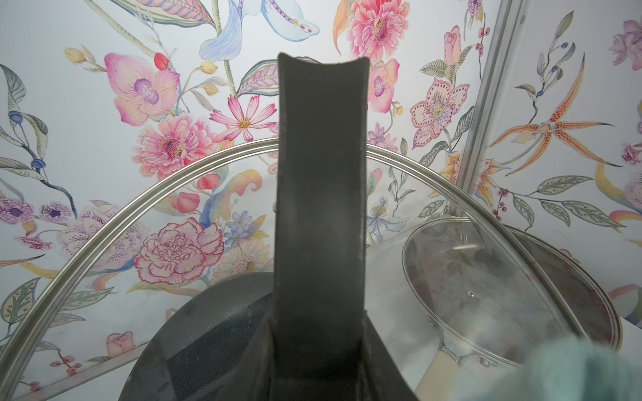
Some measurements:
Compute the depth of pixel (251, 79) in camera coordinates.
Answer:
Depth: 364 millimeters.
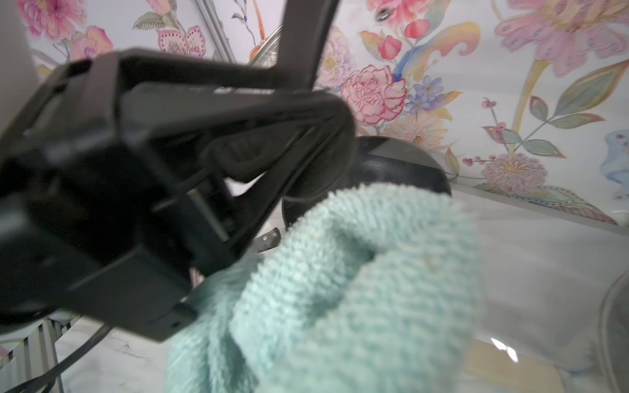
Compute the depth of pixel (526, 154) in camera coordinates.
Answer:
Depth: 397 millimeters.
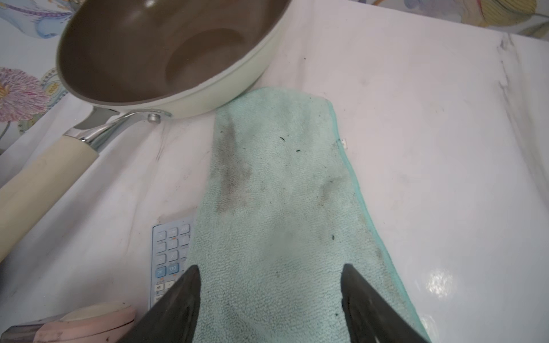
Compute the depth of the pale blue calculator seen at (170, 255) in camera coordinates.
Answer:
Depth: 189 millimeters.
